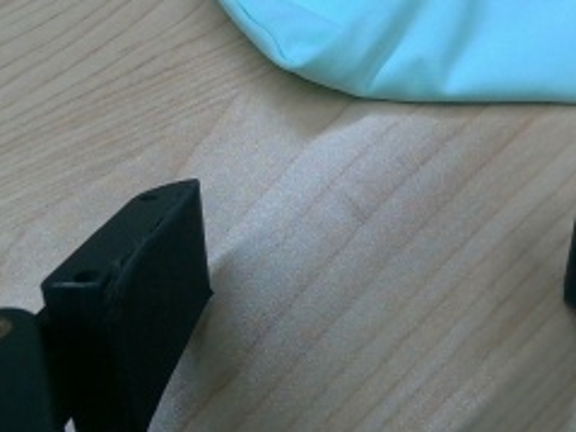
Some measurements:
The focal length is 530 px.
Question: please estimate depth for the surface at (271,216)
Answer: 4.4 inches

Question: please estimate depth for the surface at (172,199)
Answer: 3.3 inches

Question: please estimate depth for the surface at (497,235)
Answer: 4.1 inches

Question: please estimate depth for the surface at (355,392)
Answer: 3.7 inches

